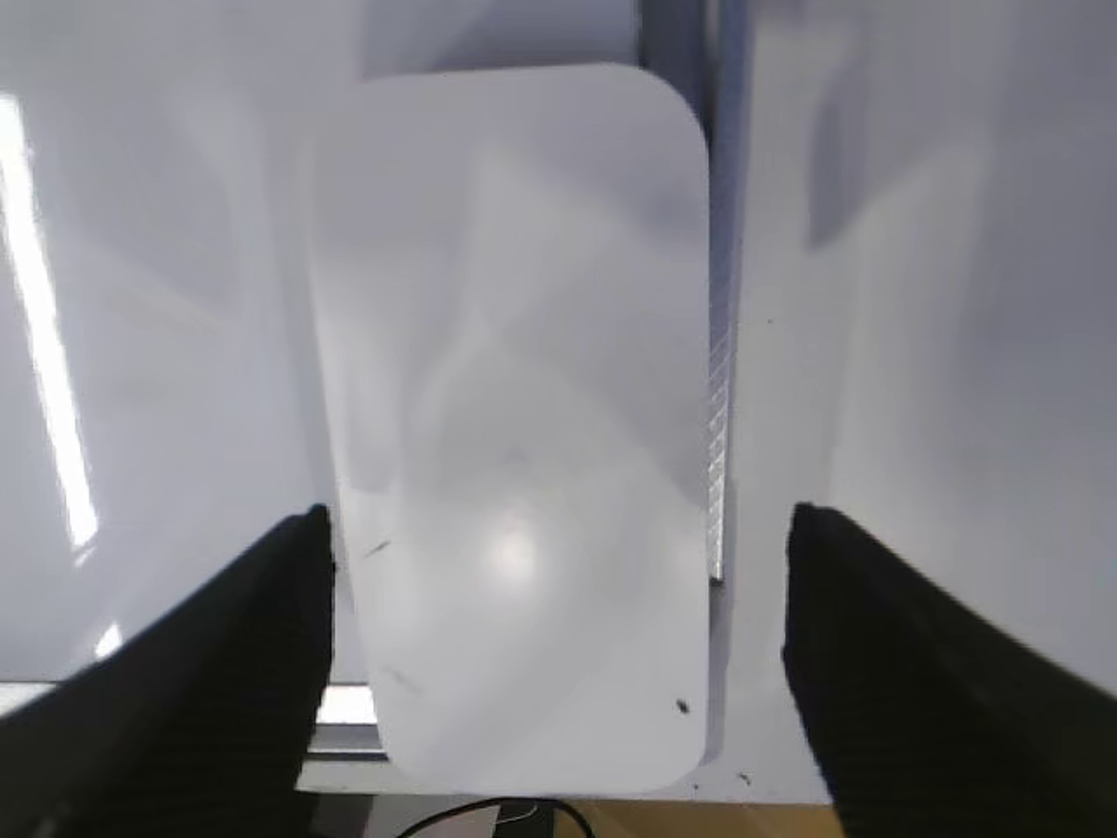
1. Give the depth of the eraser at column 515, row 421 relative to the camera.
Maybe 13.4 centimeters.
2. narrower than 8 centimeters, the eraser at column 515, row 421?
yes
